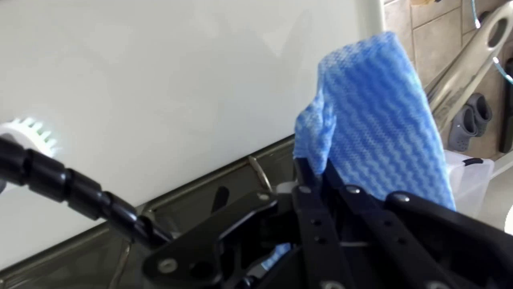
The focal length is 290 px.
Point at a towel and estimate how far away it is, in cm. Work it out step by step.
Position in the image: (376, 121)
Opposite edges: (308, 159), (432, 116)
Span in pixels = sqrt((432 - 308)^2 + (159 - 116)^2) = 131 px
Actual span ≈ 6.6 cm
Distance from the camera = focal length * actual span / span in pixels = 290 * 6.6 / 131 = 14.6 cm
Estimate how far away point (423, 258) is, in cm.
7.9
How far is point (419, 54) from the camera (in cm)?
144.0
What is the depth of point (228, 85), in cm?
23.9
